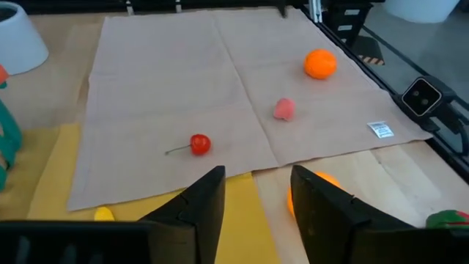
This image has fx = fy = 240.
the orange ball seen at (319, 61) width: 5.2cm
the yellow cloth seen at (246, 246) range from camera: 22.1cm
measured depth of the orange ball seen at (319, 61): 38.8cm
